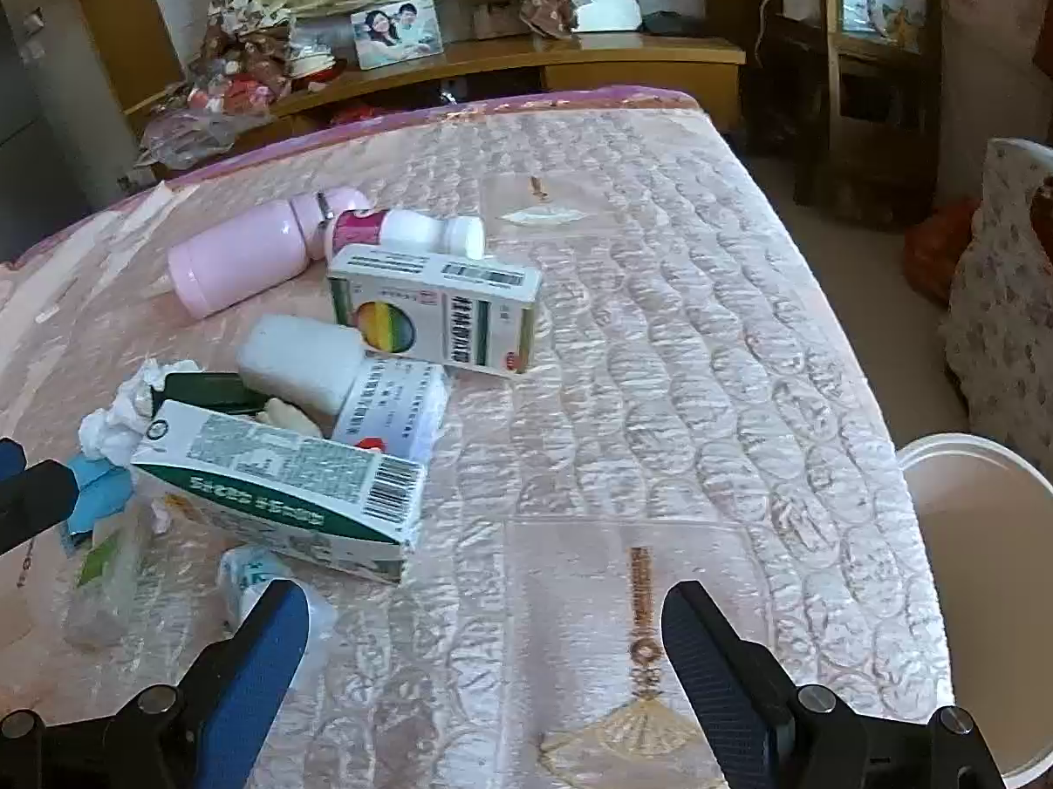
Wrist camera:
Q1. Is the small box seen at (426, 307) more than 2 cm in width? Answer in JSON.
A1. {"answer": true}

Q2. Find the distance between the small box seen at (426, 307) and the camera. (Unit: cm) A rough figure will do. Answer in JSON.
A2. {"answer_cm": 24}

